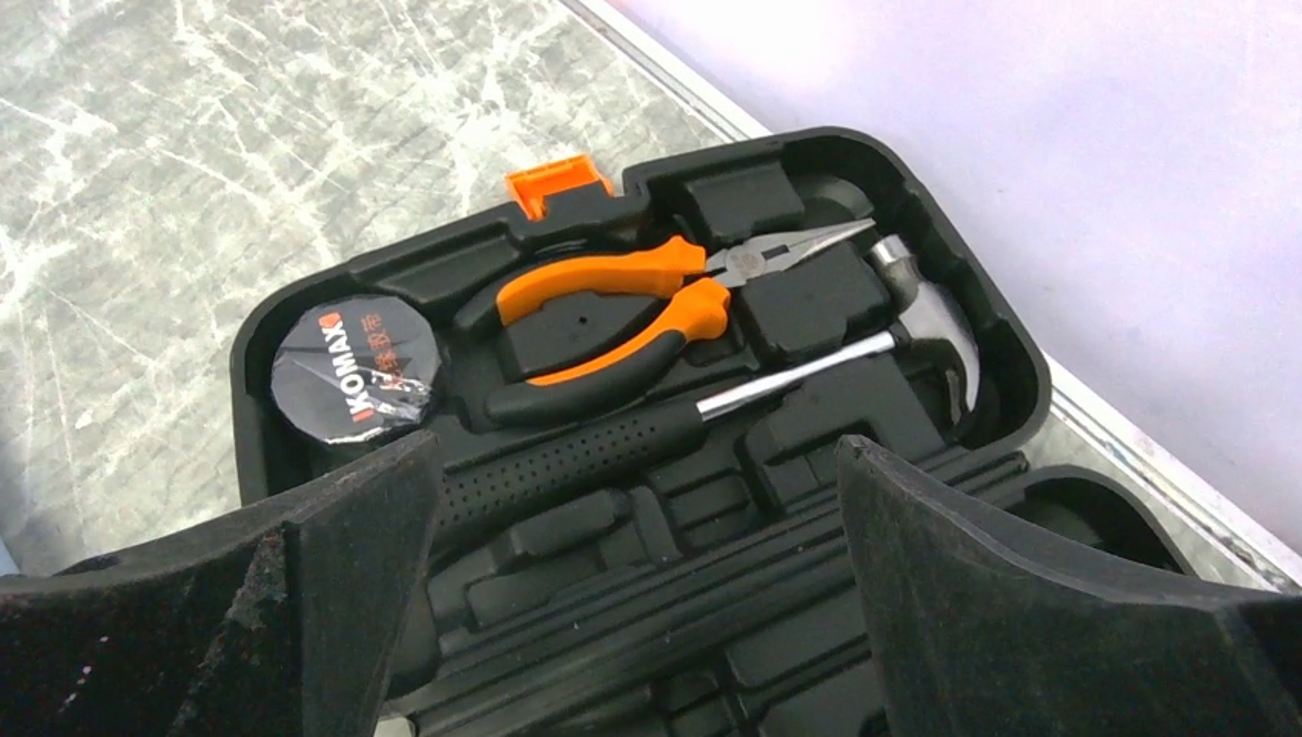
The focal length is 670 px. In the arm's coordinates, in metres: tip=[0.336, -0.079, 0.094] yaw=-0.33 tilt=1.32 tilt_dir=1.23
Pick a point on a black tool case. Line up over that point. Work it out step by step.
Black tool case: pixel (648, 614)
Going straight down, the gripper lands at: (640, 516)
Offset right in the picture ~ 0.003 m
Offset up in the picture ~ -0.030 m
Picture right, in the arm's axes = (cos(yaw), sin(yaw)) = (cos(-0.33), sin(-0.33)) = (0.946, -0.324)
Picture up, in the arm's axes = (-sin(yaw), cos(yaw)) = (0.324, 0.946)
Move = offset right * picture right + offset up * picture up = 0.003 * (0.946, -0.324) + (-0.030) * (0.324, 0.946) = (-0.007, -0.029) m
New position = tip + move = (0.336, -0.079) + (-0.007, -0.029) = (0.329, -0.108) m
Distance to move = sqrt((-0.007)**2 + (-0.029)**2) = 0.030 m
Lined up before the move (within 0.02 m)? 0.030 >= 0.02, so no
